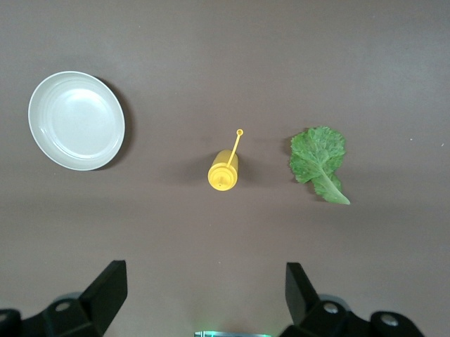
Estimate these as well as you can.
1. In a swap of the yellow squeeze bottle at (222, 175) and the green lettuce leaf, is the yellow squeeze bottle at (222, 175)'s trip across the image toward the right or left?
Right
2. To carry the yellow squeeze bottle at (222, 175) over to the green lettuce leaf, should the arm head toward the left side of the frame?
No
